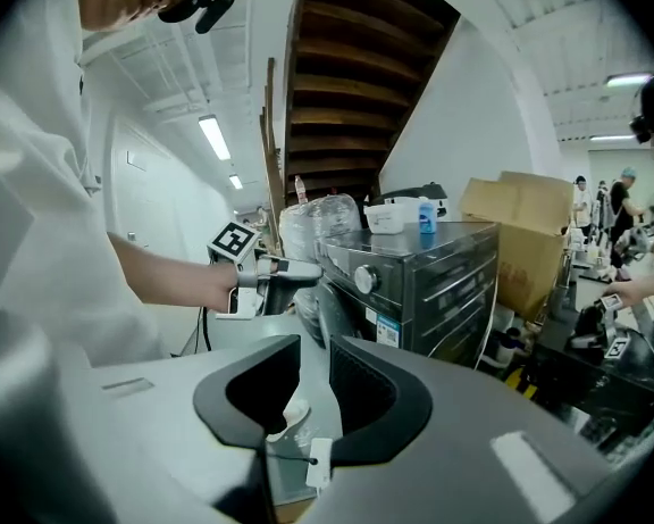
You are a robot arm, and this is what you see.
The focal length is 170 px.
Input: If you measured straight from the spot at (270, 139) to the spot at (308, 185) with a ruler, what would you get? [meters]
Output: Around 0.688 m
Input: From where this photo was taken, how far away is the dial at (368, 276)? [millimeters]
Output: Around 378 mm
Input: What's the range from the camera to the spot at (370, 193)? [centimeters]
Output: Around 231.6 cm
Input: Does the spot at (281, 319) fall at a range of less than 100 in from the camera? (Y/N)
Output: Y
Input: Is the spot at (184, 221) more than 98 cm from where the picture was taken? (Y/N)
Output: Y
